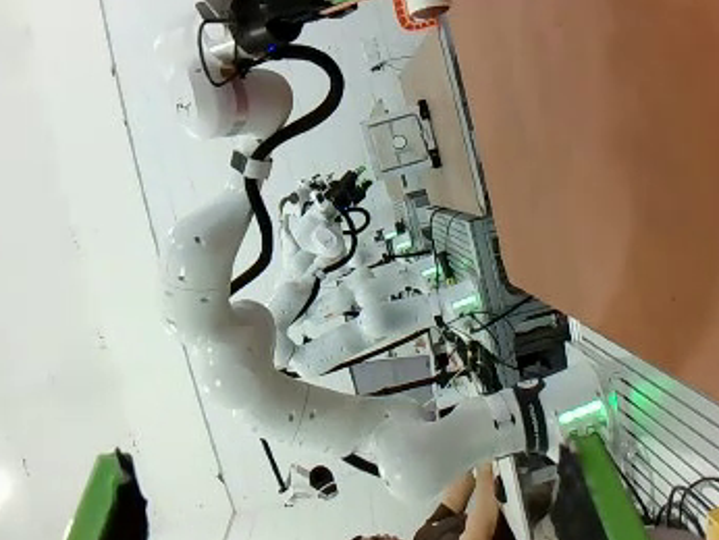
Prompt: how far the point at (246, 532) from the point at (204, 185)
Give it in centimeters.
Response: 184.5 centimeters.

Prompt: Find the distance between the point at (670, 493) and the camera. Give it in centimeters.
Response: 93.3 centimeters.

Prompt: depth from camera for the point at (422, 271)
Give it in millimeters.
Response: 3138 millimeters.

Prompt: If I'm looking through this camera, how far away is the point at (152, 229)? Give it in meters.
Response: 3.643 meters.

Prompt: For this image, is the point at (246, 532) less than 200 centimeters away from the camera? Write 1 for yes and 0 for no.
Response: 0

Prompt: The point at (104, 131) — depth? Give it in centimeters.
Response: 354.4 centimeters.

